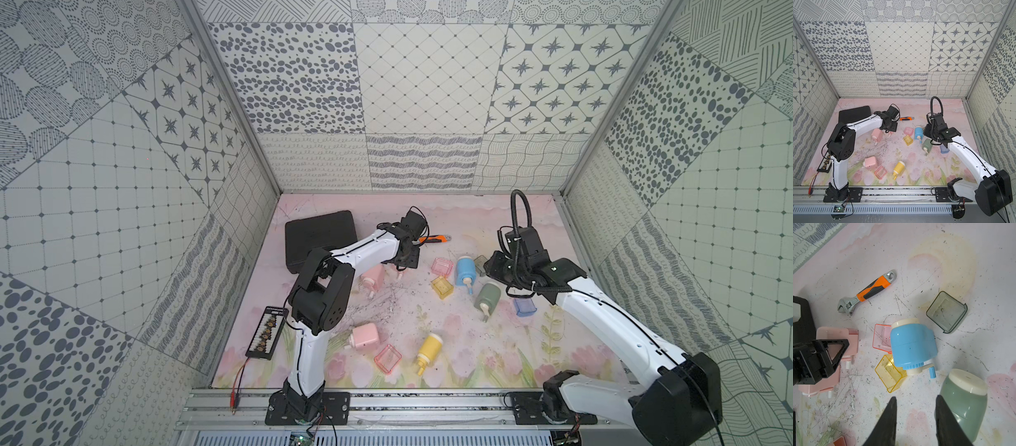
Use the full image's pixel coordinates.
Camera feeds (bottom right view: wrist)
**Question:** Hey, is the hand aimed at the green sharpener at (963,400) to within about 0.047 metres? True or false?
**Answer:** false

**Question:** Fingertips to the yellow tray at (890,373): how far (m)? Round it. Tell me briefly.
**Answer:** Estimated at 0.21 metres.

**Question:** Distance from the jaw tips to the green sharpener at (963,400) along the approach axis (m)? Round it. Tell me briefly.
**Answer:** About 0.03 metres along the axis.

